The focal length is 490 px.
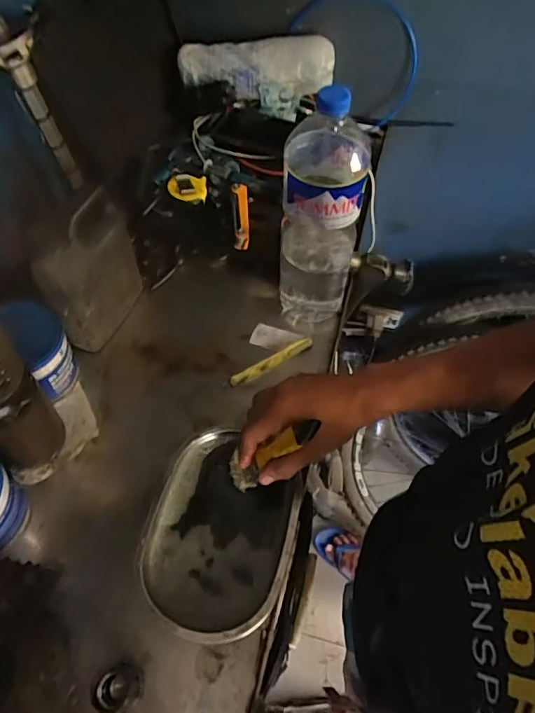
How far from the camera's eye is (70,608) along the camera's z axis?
500 millimetres

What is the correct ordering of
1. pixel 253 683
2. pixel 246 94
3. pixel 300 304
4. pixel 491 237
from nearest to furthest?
pixel 253 683
pixel 300 304
pixel 246 94
pixel 491 237

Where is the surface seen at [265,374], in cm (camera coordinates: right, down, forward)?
(-0.3, 2.3, 63.9)

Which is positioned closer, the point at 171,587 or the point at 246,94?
the point at 171,587

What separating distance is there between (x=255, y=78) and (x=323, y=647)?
1.250 meters

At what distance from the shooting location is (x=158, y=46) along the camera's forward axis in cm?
74.9

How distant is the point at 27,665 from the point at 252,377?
38.0 cm

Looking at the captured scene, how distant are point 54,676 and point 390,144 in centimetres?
91.7

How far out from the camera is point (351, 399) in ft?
1.554

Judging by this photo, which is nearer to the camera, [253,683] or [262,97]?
[253,683]

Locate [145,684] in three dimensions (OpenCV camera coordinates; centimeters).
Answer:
(-11.7, 31.5, 46.7)

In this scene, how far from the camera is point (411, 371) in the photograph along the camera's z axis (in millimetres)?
473

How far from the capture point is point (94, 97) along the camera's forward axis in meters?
0.810

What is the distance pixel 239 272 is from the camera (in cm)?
72.0

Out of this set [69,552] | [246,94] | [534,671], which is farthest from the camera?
[246,94]

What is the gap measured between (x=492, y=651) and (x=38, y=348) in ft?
1.739

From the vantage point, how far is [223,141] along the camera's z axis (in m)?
0.773

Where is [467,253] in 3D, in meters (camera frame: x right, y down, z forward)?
(0.441, -0.226, 1.072)

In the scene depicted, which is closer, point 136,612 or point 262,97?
point 136,612

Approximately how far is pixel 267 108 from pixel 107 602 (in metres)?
0.760

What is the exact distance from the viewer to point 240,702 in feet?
1.501

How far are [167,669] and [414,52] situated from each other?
0.963 m

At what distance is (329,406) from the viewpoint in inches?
18.62
